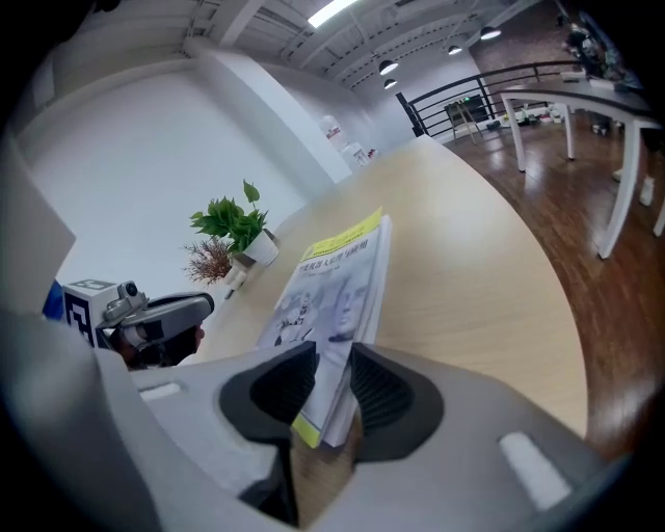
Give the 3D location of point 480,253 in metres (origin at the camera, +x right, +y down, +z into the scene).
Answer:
(0.131, -0.010, 0.111)

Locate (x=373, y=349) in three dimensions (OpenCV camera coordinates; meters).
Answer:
(0.025, 0.056, 0.095)

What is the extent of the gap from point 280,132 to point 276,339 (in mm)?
1500

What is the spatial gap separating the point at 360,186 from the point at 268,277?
396 millimetres

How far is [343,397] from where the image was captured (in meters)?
0.10

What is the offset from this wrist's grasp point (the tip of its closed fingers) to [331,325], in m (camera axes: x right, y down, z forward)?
(0.003, 0.008, 0.044)

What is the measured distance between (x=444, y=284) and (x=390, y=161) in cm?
51.1

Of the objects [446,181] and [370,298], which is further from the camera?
[446,181]

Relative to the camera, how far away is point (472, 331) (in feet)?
0.27

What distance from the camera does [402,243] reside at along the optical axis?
0.604ft

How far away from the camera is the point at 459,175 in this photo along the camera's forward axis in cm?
19.3

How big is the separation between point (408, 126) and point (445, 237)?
590.2 cm

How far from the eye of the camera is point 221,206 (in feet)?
1.23

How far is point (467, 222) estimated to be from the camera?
0.14 metres

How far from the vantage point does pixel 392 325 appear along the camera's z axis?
12.7cm

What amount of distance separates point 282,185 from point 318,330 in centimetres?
131.7

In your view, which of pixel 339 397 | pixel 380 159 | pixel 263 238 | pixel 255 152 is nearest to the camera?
pixel 339 397

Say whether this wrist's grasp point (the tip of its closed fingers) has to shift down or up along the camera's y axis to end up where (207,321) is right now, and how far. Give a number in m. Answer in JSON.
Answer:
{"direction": "down", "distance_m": 0.231}

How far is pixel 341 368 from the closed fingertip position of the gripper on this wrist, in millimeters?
37

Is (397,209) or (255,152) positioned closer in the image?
(397,209)

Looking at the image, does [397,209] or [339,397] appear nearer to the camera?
[339,397]

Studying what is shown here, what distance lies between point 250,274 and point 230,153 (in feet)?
3.10

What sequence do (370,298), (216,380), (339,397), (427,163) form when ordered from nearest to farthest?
(216,380) < (339,397) < (370,298) < (427,163)

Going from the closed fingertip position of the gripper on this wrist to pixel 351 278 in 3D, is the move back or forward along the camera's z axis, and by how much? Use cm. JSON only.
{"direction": "forward", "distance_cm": 7.2}

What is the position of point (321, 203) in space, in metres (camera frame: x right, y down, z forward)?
(-0.060, -0.265, 0.645)

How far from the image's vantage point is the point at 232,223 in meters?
0.43

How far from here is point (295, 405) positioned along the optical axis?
0.234 ft
